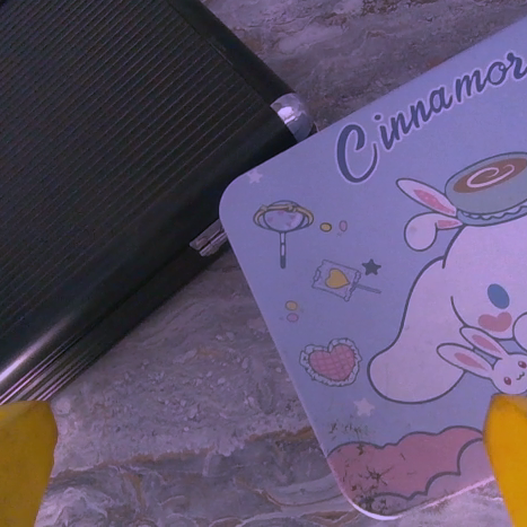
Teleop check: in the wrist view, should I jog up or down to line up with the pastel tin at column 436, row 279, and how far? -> up by 0.1 in
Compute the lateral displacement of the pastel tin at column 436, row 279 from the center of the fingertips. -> right by 2.2 in
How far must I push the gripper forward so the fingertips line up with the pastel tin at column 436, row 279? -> 2.3 in
